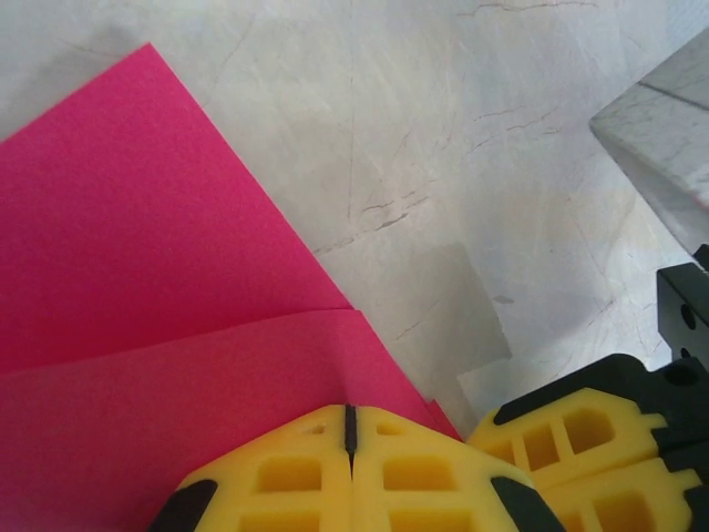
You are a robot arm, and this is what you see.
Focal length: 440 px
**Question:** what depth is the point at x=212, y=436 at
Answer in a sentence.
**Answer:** From the look of it, the point at x=212, y=436 is 0.075 m from the camera.

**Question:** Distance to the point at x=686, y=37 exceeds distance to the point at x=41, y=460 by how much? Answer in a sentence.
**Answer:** How much farther the point at x=686, y=37 is than the point at x=41, y=460 from the camera: 0.134 m.

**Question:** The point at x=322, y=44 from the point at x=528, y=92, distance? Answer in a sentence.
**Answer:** From the point at x=322, y=44 to the point at x=528, y=92 it is 0.072 m.

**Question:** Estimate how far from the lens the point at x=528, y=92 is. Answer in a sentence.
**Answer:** The estimated depth of the point at x=528, y=92 from the camera is 0.127 m.

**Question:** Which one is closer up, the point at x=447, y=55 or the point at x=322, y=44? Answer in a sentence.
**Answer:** The nearer to the camera, of the point at x=447, y=55 and the point at x=322, y=44, is the point at x=322, y=44.

